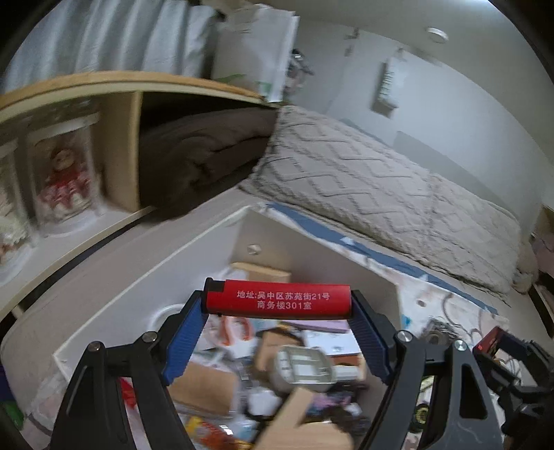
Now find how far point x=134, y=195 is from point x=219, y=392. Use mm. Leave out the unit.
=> 384
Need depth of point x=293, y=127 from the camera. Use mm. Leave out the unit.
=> 654
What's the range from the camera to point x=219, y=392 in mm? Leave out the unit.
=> 139
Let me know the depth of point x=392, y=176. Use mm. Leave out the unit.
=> 640
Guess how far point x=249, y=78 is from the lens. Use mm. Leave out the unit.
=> 579
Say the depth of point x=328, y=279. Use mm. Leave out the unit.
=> 317
